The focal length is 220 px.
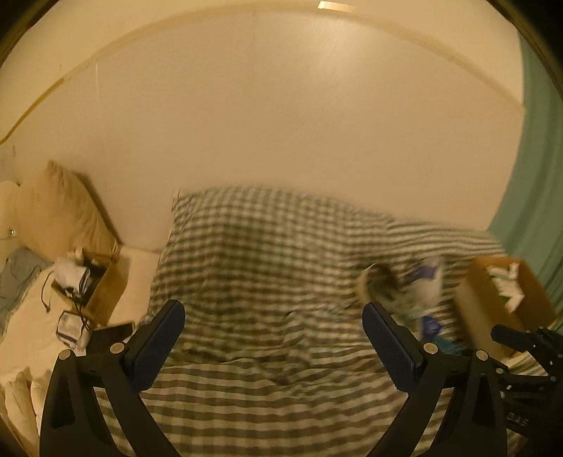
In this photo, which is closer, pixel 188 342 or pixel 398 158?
pixel 188 342

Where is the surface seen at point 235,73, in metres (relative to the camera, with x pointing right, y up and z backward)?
(-0.069, 0.296, -0.295)

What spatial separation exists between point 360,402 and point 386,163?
40.5 cm

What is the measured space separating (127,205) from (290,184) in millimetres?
444

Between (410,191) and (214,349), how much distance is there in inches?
18.56

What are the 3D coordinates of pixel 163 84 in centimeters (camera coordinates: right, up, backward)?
(-22.0, 30.9, -30.3)

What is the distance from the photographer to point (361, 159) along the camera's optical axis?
373mm

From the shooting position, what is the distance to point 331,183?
0.413 meters

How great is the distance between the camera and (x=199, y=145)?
0.389 m

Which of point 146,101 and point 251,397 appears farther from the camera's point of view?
point 146,101

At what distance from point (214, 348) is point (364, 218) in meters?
0.355

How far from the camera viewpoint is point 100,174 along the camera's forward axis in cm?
43.7

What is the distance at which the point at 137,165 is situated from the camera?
420 millimetres

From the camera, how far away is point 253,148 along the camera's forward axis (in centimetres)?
38.7

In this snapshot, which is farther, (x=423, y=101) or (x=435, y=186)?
(x=435, y=186)

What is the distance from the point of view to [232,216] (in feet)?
1.168

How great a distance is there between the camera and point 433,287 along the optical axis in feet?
0.918

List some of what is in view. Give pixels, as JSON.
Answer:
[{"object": "cream pillow", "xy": [63, 211]}]
